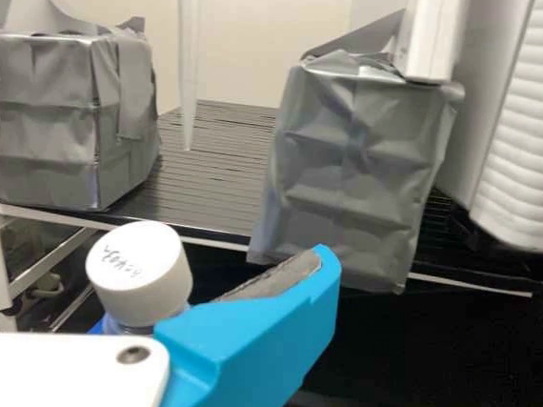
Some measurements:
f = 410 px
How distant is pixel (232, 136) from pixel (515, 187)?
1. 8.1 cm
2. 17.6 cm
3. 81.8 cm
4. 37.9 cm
4
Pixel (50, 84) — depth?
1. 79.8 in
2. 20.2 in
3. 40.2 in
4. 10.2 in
4
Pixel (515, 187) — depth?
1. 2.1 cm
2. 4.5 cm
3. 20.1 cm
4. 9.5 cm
3
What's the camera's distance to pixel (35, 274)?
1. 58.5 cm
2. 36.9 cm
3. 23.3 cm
2
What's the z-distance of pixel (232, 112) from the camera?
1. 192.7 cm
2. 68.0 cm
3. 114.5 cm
2
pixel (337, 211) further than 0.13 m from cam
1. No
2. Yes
2
